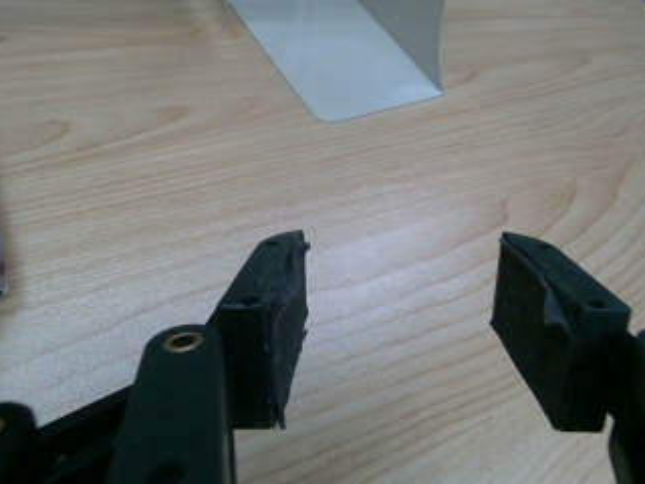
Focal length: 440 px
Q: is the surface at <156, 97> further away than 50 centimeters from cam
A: nope
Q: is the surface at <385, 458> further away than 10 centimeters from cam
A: yep
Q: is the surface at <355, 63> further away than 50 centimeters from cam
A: nope
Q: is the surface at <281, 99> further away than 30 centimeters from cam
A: nope
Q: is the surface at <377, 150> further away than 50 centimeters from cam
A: nope
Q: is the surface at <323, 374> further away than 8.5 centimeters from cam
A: yep
